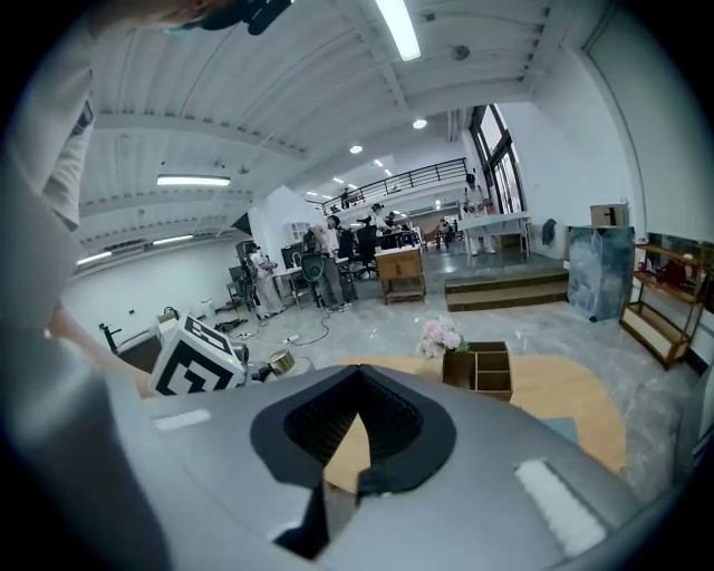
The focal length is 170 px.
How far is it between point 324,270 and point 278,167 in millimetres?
2297

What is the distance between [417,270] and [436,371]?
5.542 ft

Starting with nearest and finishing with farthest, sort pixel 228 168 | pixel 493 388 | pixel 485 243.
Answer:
pixel 493 388 → pixel 228 168 → pixel 485 243

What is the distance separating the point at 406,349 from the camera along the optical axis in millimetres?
1332

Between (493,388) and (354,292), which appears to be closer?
(493,388)

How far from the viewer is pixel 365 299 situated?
2829mm

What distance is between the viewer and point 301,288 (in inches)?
141.73

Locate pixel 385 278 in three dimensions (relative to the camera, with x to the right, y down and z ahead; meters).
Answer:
(0.359, -0.073, 2.272)

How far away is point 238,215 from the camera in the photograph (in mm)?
3819

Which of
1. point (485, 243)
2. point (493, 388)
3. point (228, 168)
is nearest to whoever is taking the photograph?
point (493, 388)

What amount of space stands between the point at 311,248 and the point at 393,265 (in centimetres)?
112.4

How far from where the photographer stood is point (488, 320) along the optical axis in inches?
52.60

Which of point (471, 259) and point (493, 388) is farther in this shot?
point (471, 259)

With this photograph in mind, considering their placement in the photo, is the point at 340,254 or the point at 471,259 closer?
the point at 471,259

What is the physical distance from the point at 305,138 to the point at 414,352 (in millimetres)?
3208

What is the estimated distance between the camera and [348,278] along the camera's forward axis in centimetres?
298.6

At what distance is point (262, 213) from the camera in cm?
345.8

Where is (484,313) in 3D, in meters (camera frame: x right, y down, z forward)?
(1.268, 0.307, 1.455)

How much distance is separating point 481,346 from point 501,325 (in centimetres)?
120.3

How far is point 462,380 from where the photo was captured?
43.3 cm

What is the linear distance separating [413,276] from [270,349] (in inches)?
77.90

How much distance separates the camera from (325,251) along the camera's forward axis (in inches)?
90.44

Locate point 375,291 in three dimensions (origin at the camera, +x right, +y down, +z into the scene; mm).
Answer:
(272, 135, 2791)
